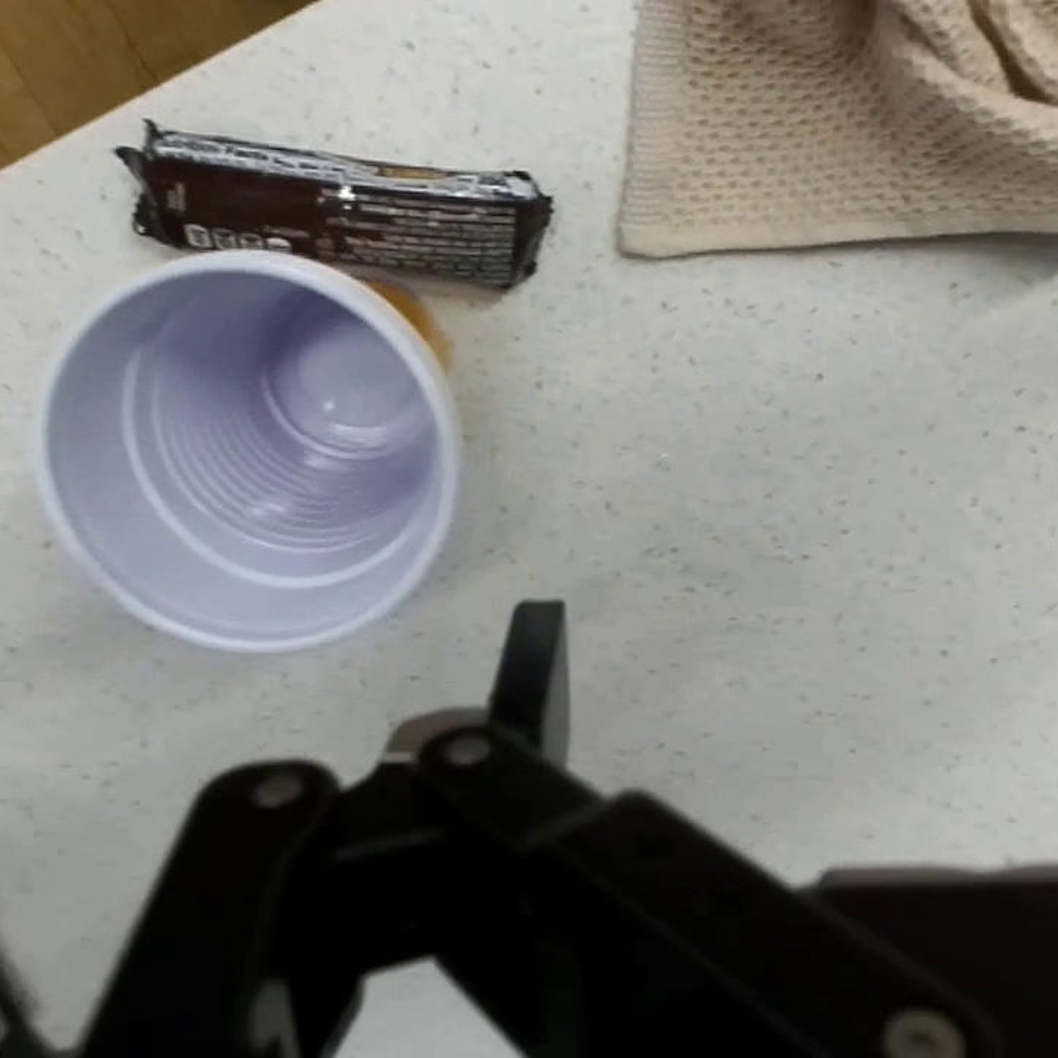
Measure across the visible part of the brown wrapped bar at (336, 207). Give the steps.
True size ≈ 12.3 cm
Edge pixels: (137, 181), (544, 236)
Apparent size = √((544 - 137)² + (236 - 181)²) = 411 px
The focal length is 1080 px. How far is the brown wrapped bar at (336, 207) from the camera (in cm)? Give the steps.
Distance = focal length × true size / apparent size = 1080 × 12.3 / 411 = 32.3 cm
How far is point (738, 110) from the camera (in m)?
0.344
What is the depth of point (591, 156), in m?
0.348
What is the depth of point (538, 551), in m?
0.392
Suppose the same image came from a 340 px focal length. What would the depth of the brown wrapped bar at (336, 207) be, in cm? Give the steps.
Distance = focal length × true size / apparent size = 340 × 12.3 / 411 = 10.2 cm
